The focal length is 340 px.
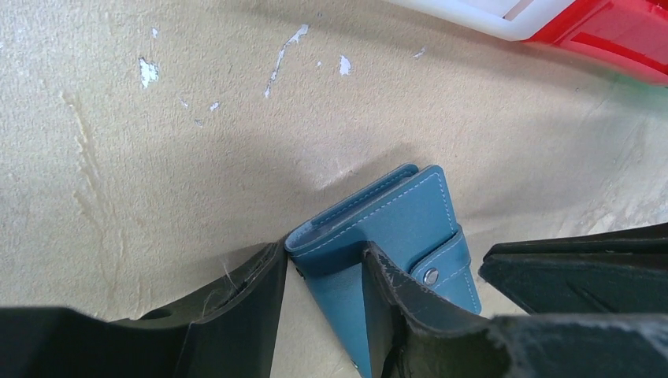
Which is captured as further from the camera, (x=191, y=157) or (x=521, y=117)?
(x=521, y=117)

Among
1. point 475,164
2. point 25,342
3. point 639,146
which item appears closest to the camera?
point 25,342

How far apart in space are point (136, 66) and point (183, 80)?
1.4 cm

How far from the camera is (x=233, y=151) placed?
130 mm

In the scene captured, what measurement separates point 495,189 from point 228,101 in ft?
0.511

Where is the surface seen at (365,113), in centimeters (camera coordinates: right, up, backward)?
(1.1, 3.4, -14.7)

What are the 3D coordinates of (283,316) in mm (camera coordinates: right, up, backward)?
(-27, -61, -166)

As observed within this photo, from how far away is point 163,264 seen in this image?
0.133 meters

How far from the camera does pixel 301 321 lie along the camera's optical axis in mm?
172

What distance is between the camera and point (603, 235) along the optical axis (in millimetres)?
146

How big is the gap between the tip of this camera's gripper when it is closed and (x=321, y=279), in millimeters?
13

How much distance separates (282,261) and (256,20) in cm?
9.0

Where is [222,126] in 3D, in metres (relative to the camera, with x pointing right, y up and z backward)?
(-0.043, 0.024, -0.125)

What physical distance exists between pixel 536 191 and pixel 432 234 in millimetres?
100

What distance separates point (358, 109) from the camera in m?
0.145

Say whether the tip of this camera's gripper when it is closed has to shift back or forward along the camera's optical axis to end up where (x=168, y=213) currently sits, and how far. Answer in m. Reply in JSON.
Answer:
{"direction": "back", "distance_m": 0.021}

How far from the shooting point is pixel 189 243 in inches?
5.30

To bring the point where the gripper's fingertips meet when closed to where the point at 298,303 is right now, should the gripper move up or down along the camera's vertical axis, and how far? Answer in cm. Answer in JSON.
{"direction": "down", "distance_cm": 3.0}

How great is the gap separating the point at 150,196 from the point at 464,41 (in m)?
0.150

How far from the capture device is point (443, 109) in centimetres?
16.4

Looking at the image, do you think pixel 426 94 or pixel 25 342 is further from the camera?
pixel 426 94

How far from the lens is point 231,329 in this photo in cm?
7.3

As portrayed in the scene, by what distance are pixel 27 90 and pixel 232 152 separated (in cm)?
6.2

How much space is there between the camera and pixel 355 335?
167 mm

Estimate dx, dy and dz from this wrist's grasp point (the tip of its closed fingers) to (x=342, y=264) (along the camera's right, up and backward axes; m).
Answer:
(0.009, -0.007, 0.000)

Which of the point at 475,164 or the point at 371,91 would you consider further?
the point at 475,164

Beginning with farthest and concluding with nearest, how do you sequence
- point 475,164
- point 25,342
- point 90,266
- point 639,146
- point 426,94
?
point 639,146
point 475,164
point 426,94
point 90,266
point 25,342
